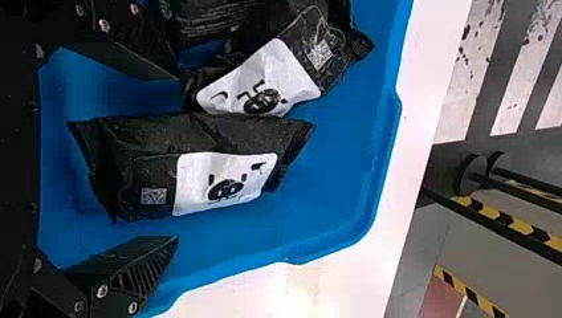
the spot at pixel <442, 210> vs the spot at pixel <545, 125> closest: the spot at pixel <442, 210>
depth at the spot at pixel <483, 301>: 2.03 metres
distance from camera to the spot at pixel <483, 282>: 2.03 metres
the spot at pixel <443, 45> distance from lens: 0.32 metres
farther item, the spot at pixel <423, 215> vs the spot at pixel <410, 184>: the spot at pixel <423, 215>
